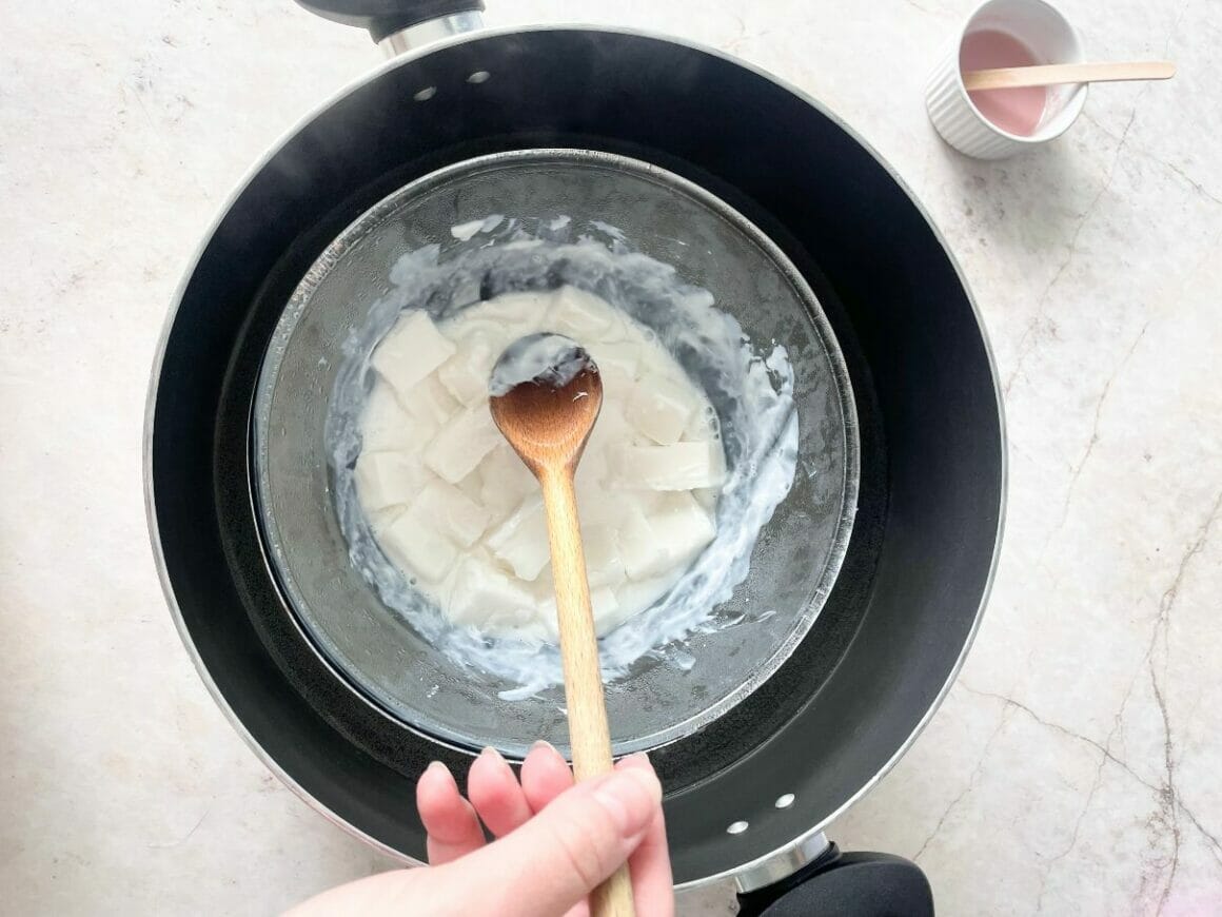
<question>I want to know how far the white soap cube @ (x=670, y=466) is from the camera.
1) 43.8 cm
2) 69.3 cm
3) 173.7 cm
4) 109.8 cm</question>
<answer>1</answer>
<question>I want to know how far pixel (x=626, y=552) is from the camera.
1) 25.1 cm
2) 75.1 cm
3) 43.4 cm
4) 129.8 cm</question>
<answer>3</answer>
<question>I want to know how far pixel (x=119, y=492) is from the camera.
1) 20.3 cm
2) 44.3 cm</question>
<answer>2</answer>
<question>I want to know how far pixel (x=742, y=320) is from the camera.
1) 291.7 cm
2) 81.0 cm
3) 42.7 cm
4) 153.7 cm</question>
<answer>3</answer>
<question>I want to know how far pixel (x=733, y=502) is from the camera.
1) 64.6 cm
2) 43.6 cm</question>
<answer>2</answer>
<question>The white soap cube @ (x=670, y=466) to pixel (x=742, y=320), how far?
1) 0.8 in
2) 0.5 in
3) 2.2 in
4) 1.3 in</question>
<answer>3</answer>
